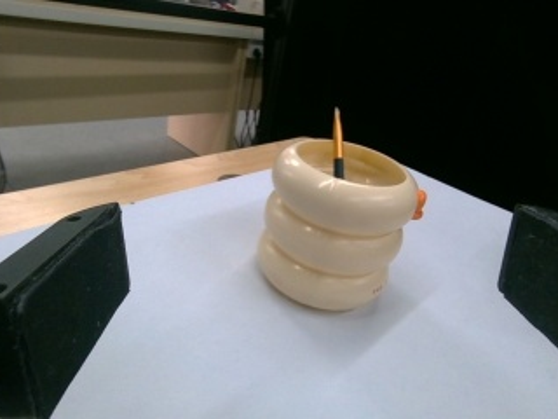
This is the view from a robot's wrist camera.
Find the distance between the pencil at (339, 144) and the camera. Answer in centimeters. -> Close to 28.9 centimeters.
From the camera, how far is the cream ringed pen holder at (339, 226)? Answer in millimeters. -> I'd say 233 millimeters.
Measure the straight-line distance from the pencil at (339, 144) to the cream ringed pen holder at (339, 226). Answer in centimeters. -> Just about 8.3 centimeters.
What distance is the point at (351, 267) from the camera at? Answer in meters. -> It's about 0.247 meters away.
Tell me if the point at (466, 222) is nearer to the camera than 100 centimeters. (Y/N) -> Y
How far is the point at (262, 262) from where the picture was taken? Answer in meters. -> About 0.285 meters.
